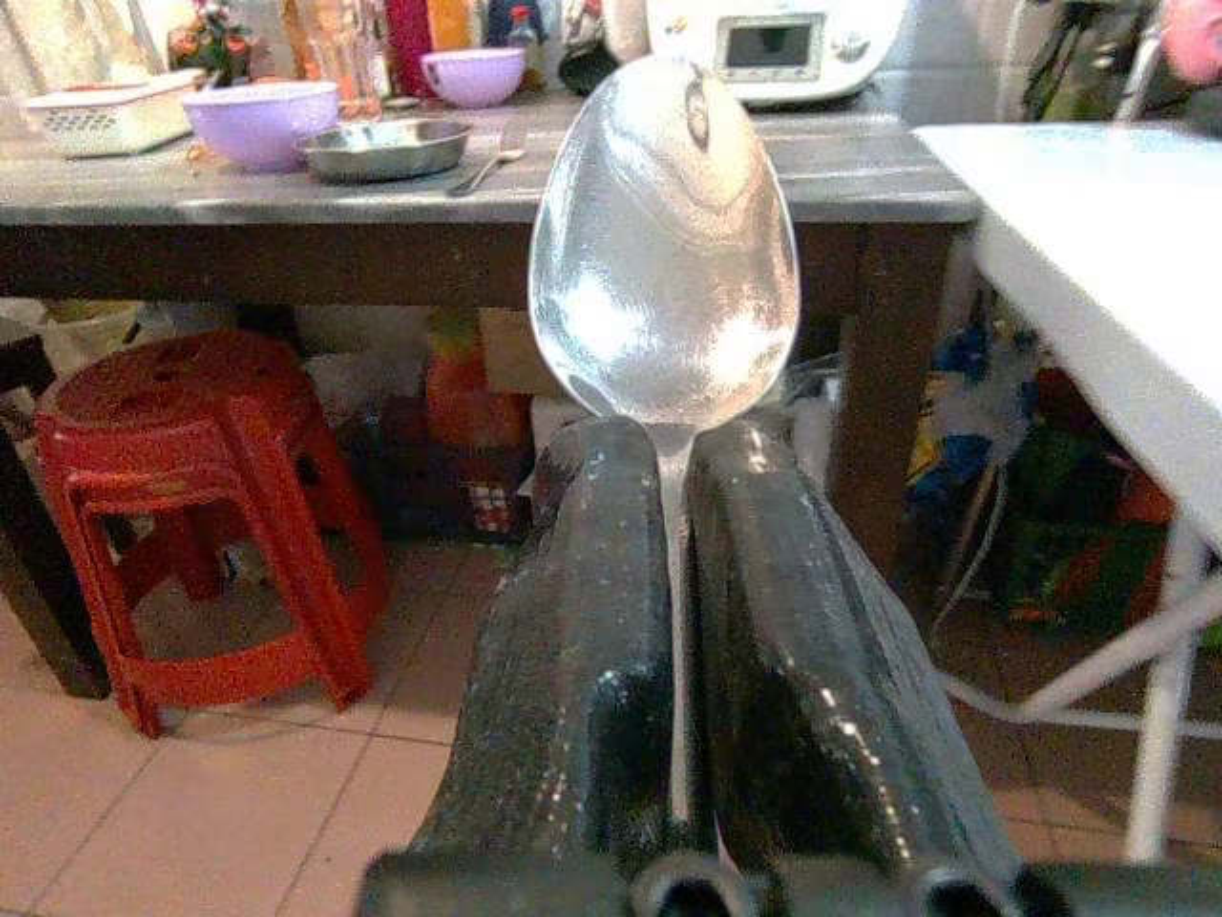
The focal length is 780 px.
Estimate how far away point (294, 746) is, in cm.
101.7
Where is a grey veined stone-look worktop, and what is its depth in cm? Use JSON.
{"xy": [820, 169], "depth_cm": 59.6}
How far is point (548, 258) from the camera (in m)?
0.123
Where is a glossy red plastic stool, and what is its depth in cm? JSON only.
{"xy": [180, 497], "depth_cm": 87.3}
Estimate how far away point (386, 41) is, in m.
1.095
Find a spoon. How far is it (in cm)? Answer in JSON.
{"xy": [663, 241], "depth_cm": 11.8}
